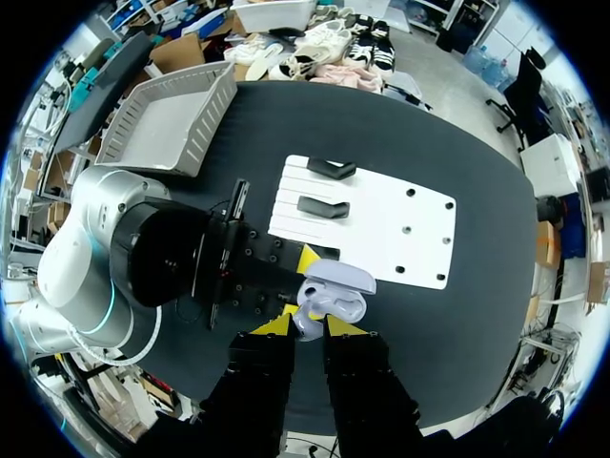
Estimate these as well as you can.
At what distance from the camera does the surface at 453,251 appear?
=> 28.4 cm
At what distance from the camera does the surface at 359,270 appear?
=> 12.6 cm
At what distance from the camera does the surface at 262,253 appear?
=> 14.8 cm
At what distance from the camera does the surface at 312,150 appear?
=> 30.3 cm
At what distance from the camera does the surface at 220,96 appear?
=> 27.3 cm
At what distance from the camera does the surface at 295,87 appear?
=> 31.6 cm
